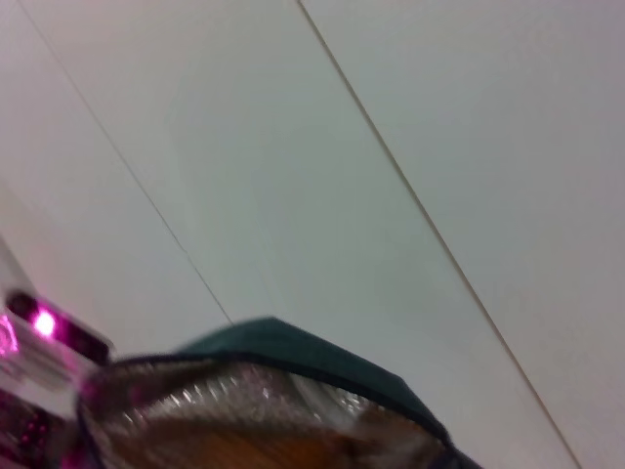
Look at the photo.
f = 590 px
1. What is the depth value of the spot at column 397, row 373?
0.583 m
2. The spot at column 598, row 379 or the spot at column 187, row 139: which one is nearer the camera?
the spot at column 598, row 379
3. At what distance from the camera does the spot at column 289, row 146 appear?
0.532 m
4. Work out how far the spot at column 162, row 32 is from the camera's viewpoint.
0.566 m
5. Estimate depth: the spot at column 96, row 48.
0.652 m
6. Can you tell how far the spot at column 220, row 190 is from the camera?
0.632 m
